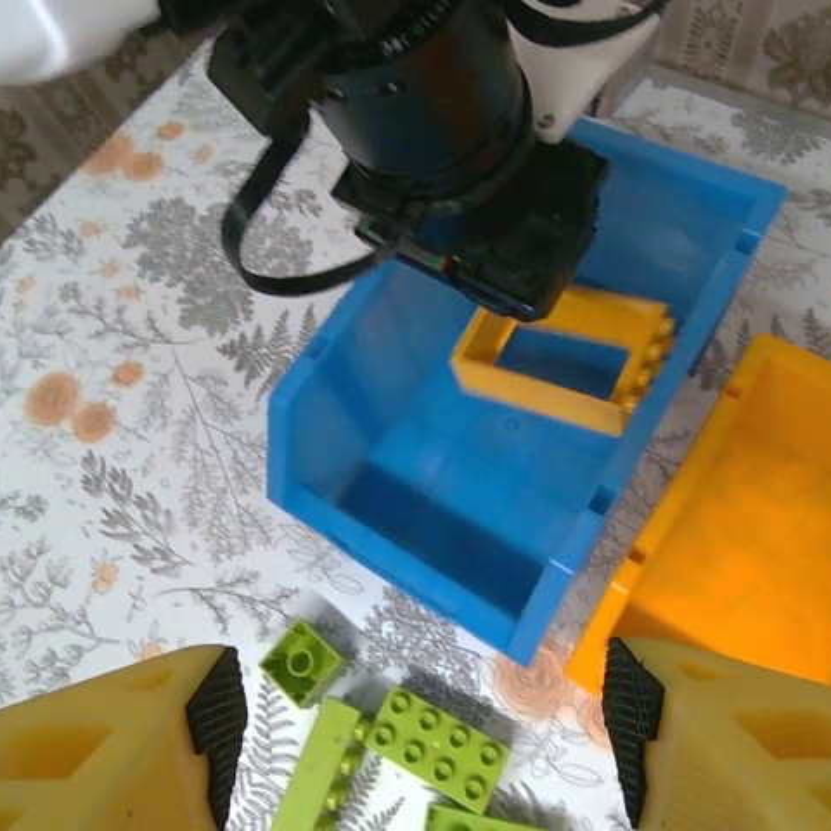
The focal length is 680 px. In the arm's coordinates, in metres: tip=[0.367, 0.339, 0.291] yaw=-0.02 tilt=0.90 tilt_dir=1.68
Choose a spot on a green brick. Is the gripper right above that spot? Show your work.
Green brick: at (457, 760)
Spot straight below the gripper: (505, 720)
Gap right in the picture: about -0.023 m
Gap up in the picture: about -0.017 m
Picture right, in the arm's axes = (cos(yaw), sin(yaw)) = (cos(-0.02), sin(-0.02)) = (1.000, -0.020)
Picture up, in the arm's axes = (-sin(yaw), cos(yaw)) = (0.020, 1.000)
Move = gap right * picture right + gap up * picture up = -0.023 * (1.000, -0.020) + (-0.017) * (0.020, 1.000) = (-0.023, -0.017) m
Goal = tip + move = (0.367, 0.339) + (-0.023, -0.017) = (0.344, 0.322) m
Distance to move = sqrt((-0.023)^2 + (-0.017)^2) = 0.029 m
Lined up (within 0.02 m)? 0.029 >= 0.02, so no
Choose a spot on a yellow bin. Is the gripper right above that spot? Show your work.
Yellow bin: at (800, 546)
Spot straight below the gripper: (505, 720)
Gap right in the picture: about 0.155 m
Gap up in the picture: about 0.078 m
Picture right, in the arm's axes = (cos(yaw), sin(yaw)) = (cos(-0.02), sin(-0.02)) = (1.000, -0.020)
Picture up, in the arm's axes = (-sin(yaw), cos(yaw)) = (0.020, 1.000)
Move = gap right * picture right + gap up * picture up = 0.155 * (1.000, -0.020) + 0.078 * (0.020, 1.000) = (0.157, 0.075) m
Goal = tip + move = (0.367, 0.339) + (0.157, 0.075) = (0.524, 0.414) m
Distance to move = sqrt(0.157^2 + 0.075^2) = 0.174 m
Lined up (within 0.02 m)? 0.174 >= 0.02, so no
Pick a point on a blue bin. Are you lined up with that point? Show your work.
Blue bin: at (473, 501)
Spot straight below the gripper: (505, 720)
Gap right in the picture: about -0.010 m
Gap up in the picture: about 0.114 m
Picture right, in the arm's axes = (cos(yaw), sin(yaw)) = (cos(-0.02), sin(-0.02)) = (1.000, -0.020)
Picture up, in the arm's axes = (-sin(yaw), cos(yaw)) = (0.020, 1.000)
Move = gap right * picture right + gap up * picture up = -0.010 * (1.000, -0.020) + 0.114 * (0.020, 1.000) = (-0.008, 0.114) m
Goal = tip + move = (0.367, 0.339) + (-0.008, 0.114) = (0.359, 0.453) m
Distance to move = sqrt((-0.008)^2 + 0.114^2) = 0.114 m
Lined up (within 0.02 m)? 0.114 >= 0.02, so no
